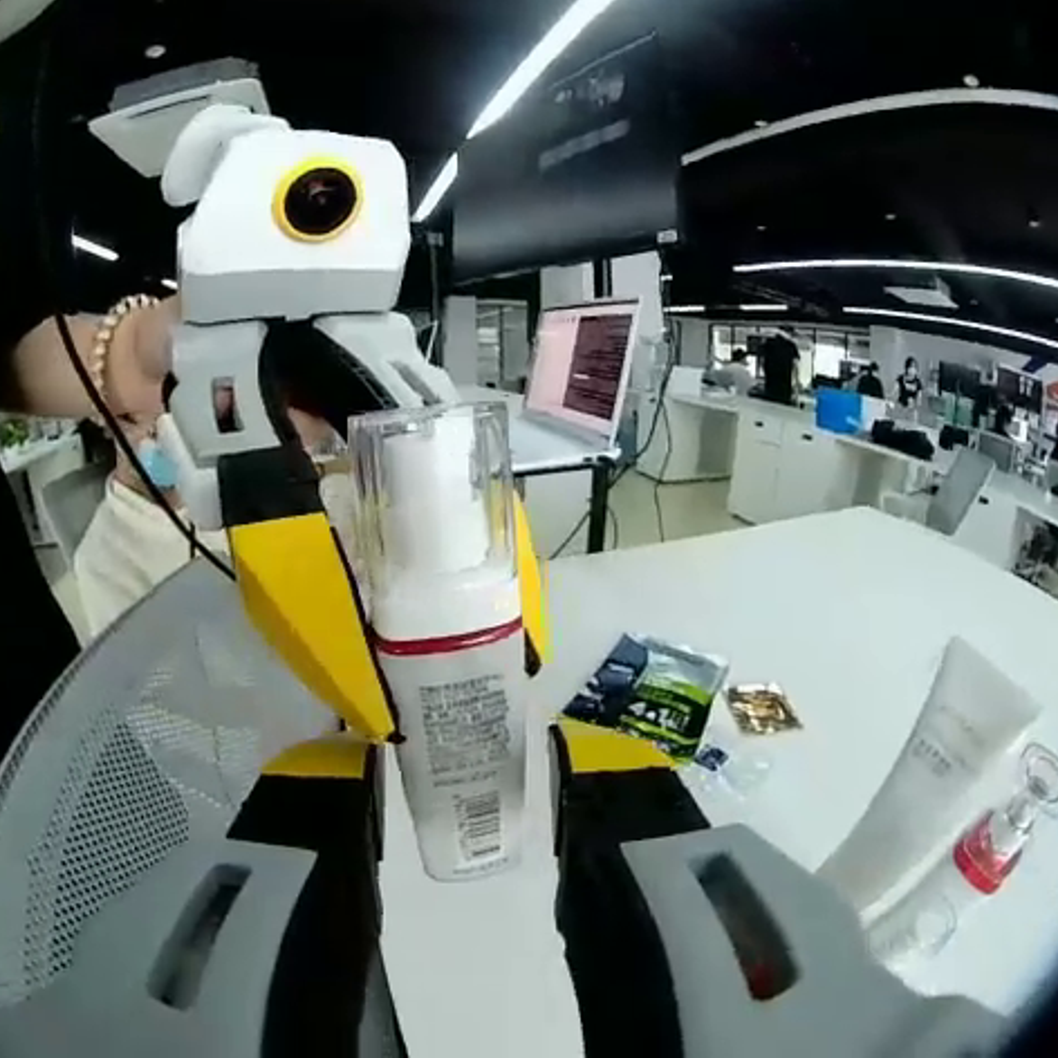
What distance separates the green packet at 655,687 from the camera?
38.2 centimeters.

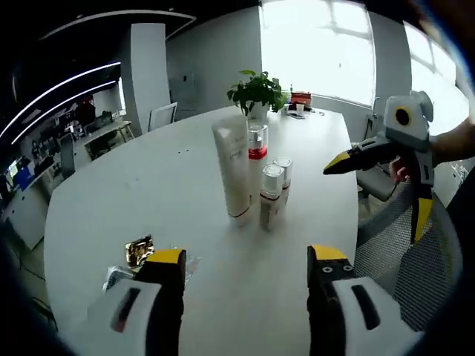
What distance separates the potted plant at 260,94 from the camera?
85.5 centimeters.

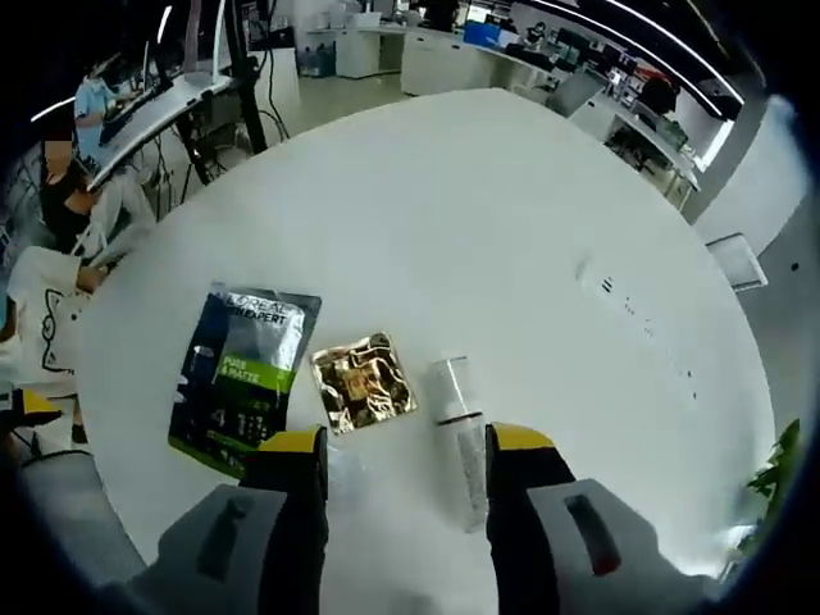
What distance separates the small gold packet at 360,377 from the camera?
19.2 centimeters.

